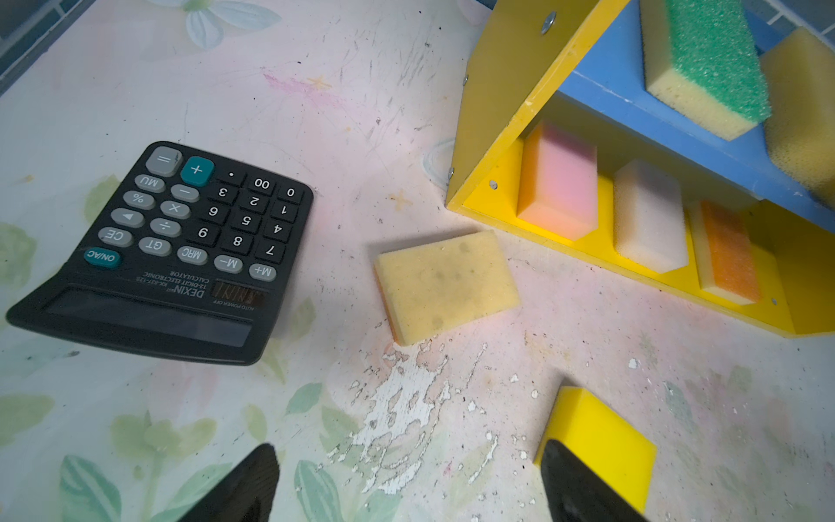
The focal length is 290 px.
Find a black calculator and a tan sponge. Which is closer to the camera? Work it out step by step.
Black calculator: at (181, 244), depth ≈ 19.3 cm
Tan sponge: at (445, 285), depth ≈ 24.5 cm
Depths: 19.3 < 24.5
Answer: black calculator
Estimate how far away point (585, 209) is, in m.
0.284
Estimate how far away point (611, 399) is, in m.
0.288
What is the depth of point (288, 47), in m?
0.289
